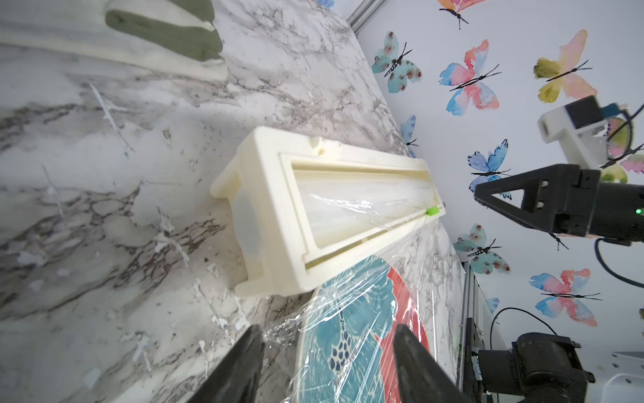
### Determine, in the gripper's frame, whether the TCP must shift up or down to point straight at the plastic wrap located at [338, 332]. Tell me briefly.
It's down.

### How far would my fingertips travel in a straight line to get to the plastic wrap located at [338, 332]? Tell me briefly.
Looks like 0.128 m.

